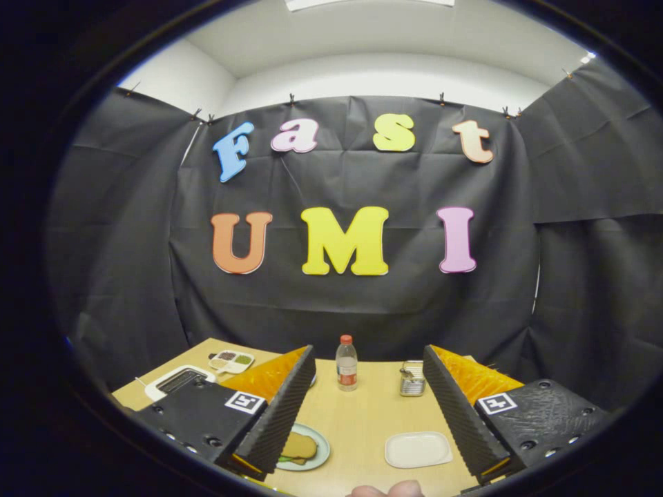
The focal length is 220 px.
Give an estimate of the distance between the surface at (360, 404) and the surface at (469, 288).
A) 434 cm
B) 70 cm
C) 128 cm
D) 236 cm
=> B)
I'd like the distance from the camera to the surface at (242, 252).
A) 99 cm
B) 176 cm
=> A)
Which is farther out, the surface at (400, 323) or the surface at (215, 244)?
A) the surface at (215, 244)
B) the surface at (400, 323)
=> A)
depth from camera for the surface at (241, 266)
A) 148 cm
B) 338 cm
C) 98 cm
D) 224 cm
=> C)
Is the distance from the camera to the surface at (469, 288) greater than the distance to the surface at (360, 404)?
A) No
B) Yes
=> B)
For this image, determine the depth of the surface at (300, 136).
A) 96 cm
B) 58 cm
C) 262 cm
D) 159 cm
=> A)
Say how far the surface at (300, 136) is from the surface at (242, 252).
A) 15 cm
B) 148 cm
C) 69 cm
D) 32 cm
=> C)
Between the surface at (241, 266) and the surface at (215, 244), what's the distance?
A) 20 cm
B) 10 cm
C) 41 cm
D) 84 cm
=> A)
